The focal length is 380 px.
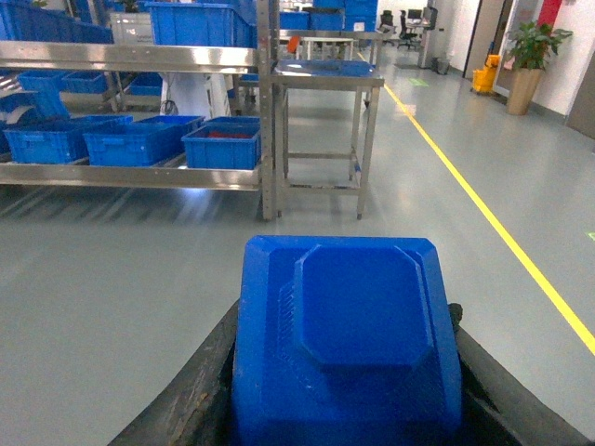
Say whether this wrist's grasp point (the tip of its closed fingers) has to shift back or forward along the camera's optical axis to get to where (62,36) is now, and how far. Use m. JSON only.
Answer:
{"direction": "forward", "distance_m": 1.718}

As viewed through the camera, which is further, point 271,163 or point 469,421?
point 271,163

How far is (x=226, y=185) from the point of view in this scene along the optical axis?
1.872m

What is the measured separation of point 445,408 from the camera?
0.063 m

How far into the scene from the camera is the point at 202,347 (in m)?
0.074

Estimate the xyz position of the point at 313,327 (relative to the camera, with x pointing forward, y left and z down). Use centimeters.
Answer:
(6.4, -0.1, 1.6)

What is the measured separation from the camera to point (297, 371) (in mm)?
64

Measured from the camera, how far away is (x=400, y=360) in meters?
0.063

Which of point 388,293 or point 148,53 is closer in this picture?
point 388,293

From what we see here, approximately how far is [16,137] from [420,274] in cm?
232.9

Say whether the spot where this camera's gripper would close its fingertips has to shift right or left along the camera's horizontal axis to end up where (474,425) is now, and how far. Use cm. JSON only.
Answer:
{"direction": "right", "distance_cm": 2.3}

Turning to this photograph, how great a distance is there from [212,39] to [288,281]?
1.720 m

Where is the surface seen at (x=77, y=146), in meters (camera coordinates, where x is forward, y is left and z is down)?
(1.930, 1.181, -0.446)

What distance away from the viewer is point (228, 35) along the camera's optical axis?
1.538 meters

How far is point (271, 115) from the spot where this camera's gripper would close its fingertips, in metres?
1.840

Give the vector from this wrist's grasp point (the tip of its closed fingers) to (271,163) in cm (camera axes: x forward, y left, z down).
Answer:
(187.0, 19.5, -38.1)

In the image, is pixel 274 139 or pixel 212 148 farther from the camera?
pixel 274 139

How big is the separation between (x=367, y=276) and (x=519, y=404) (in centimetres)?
3.3

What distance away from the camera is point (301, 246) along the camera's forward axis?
0.245 ft

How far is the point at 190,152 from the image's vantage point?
72.05 inches

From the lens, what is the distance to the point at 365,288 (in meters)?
0.069

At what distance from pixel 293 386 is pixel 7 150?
2.565 m

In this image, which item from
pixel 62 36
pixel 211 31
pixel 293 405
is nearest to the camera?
pixel 293 405

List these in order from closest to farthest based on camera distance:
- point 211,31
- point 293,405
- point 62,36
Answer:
point 293,405, point 211,31, point 62,36

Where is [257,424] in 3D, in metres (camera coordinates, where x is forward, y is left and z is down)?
(0.064, 0.009, 0.033)

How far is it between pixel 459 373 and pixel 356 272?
28mm
